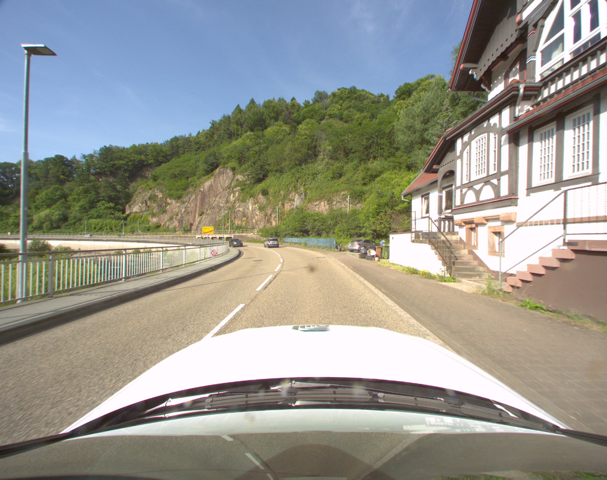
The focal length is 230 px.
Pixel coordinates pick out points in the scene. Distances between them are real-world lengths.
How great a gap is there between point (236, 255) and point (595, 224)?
2259 cm

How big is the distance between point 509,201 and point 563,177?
1.22 metres

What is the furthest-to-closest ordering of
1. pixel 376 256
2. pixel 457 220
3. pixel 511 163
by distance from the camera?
1. pixel 376 256
2. pixel 457 220
3. pixel 511 163

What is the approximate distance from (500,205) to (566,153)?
5.84 feet

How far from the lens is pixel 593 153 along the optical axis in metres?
4.70

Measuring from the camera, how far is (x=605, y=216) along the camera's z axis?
4504 mm

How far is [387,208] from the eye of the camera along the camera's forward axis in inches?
1130

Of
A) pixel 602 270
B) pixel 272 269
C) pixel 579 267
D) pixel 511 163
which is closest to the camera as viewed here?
pixel 602 270

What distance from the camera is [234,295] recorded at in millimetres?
6424

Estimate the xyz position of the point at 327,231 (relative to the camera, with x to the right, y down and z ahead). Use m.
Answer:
(3.42, -1.28, 39.47)

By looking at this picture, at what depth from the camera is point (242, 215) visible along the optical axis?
7534 centimetres

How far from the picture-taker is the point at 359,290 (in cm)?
673

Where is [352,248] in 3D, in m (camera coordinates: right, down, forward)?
(4.64, 0.96, 23.68)

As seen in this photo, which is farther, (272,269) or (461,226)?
(272,269)

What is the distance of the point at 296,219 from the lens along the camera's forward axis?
42493 millimetres

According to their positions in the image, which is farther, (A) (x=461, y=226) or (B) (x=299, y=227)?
(B) (x=299, y=227)

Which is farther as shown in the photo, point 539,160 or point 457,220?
point 457,220

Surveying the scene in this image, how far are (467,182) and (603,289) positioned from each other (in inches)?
208

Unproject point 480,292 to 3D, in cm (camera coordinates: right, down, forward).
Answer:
(431, 133, 567)

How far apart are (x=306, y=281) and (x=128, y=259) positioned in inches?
271

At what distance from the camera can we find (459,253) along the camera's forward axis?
833 cm

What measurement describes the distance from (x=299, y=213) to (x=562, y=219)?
4027 cm

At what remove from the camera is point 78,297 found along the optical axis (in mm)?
5976
